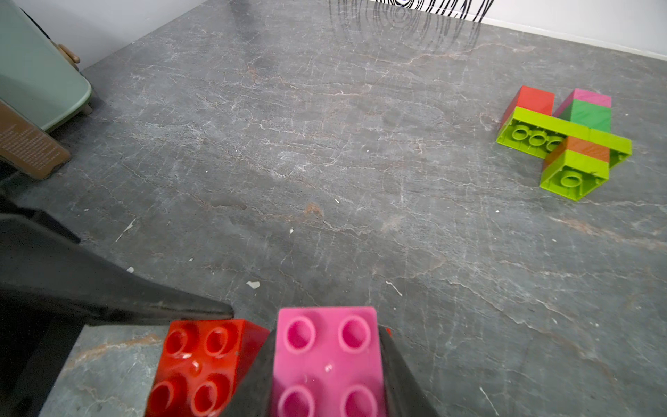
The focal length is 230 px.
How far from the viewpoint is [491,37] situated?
14.54 inches

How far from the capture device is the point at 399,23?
40.8cm

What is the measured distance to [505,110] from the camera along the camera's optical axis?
0.937 feet

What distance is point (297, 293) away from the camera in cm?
19.1

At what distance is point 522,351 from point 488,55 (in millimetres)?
368

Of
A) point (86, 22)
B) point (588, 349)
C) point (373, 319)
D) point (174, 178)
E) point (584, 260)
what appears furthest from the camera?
point (86, 22)

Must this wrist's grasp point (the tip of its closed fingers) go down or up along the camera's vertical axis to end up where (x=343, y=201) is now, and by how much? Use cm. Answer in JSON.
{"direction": "up", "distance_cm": 5.6}

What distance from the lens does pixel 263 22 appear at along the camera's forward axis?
43.7 centimetres

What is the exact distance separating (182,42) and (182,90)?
144 mm

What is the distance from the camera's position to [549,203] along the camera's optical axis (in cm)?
21.9

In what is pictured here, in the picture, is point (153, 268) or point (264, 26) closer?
point (153, 268)

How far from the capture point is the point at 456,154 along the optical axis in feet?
0.838

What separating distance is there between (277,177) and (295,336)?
199 millimetres

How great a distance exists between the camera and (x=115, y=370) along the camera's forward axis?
17.1 centimetres

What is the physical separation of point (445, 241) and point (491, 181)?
0.085 m

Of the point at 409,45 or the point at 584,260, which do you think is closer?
the point at 584,260

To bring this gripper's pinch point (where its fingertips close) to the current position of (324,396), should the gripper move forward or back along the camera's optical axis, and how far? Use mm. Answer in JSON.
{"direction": "back", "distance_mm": 33}

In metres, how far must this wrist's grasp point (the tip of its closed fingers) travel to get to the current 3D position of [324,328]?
0.030

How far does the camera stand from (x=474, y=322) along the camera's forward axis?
174mm

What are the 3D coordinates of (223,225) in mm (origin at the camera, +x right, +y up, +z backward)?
(-100, -16, -226)

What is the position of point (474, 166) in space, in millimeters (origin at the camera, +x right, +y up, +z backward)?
(156, 41, -246)

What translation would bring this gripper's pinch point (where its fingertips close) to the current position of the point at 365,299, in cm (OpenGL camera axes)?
(3.0, -1.8, -9.1)

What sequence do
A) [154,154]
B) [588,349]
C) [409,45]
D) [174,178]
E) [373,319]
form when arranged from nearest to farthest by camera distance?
[373,319], [588,349], [174,178], [154,154], [409,45]

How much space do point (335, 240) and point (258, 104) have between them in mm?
216

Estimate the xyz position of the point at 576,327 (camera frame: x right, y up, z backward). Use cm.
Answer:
(18.2, -8.1, -16.9)

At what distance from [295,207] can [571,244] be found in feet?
0.801

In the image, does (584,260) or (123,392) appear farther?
(584,260)
